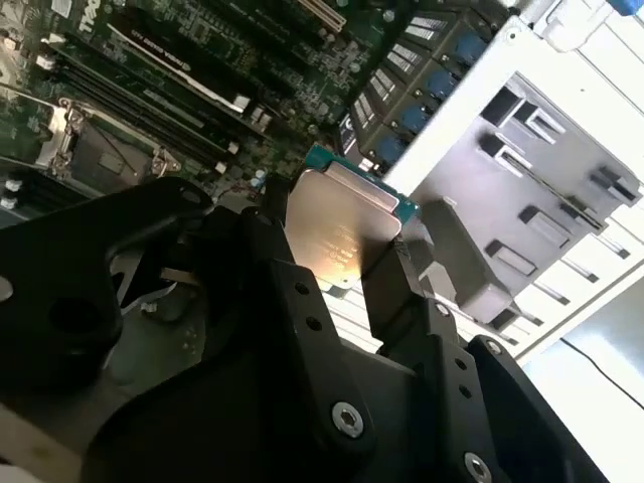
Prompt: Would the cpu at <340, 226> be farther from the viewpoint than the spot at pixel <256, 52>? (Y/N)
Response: N

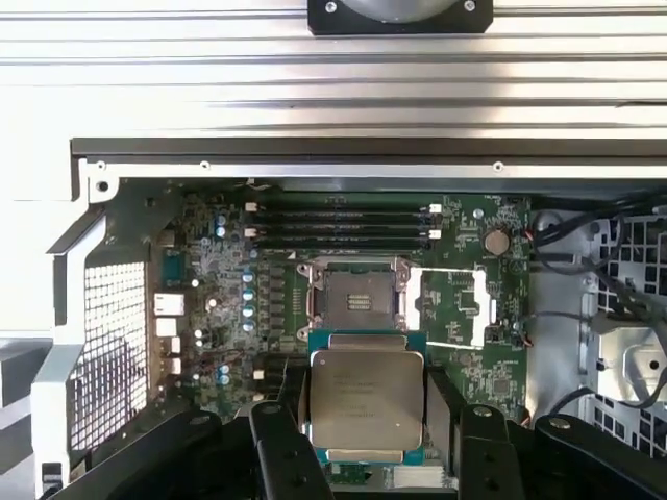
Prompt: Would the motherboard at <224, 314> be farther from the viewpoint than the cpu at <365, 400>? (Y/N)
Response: Y

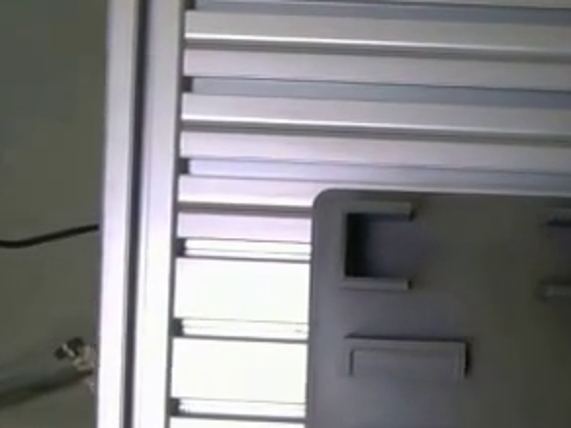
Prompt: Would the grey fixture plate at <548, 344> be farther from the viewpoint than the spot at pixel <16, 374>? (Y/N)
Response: N

